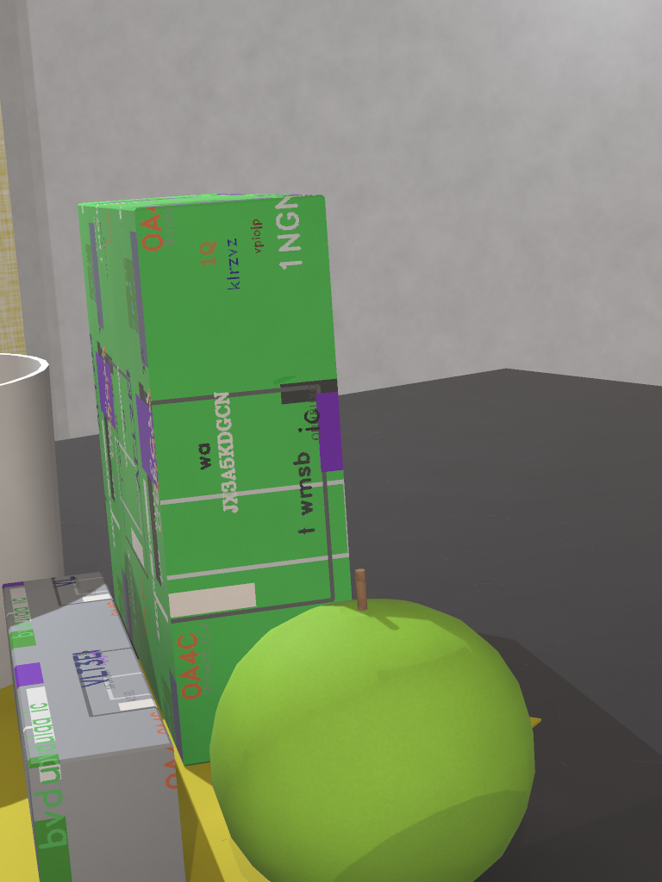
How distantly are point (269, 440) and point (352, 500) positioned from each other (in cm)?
39.4

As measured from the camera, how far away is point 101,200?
3.27 m

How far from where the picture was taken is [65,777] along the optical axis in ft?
1.29

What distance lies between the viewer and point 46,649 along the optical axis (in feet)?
1.60

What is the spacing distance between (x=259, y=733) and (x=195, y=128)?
2.91 metres

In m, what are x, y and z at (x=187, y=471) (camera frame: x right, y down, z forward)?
(-0.045, 0.010, 0.484)

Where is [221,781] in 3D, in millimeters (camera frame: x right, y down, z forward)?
(-27, 84, 382)

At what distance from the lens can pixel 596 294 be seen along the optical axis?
117.93 inches

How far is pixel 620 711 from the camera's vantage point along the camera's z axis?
20.62 inches

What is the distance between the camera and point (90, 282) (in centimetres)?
64.3

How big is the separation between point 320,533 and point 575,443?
53.6 cm

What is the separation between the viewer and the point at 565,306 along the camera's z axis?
3.02 m

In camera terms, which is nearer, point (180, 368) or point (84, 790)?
point (84, 790)

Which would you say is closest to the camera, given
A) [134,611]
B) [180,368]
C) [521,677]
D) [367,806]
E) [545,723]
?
[367,806]

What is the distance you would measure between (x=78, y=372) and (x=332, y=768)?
3064 millimetres

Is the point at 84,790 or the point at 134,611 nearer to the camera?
the point at 84,790

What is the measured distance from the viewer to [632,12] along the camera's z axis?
9.439ft
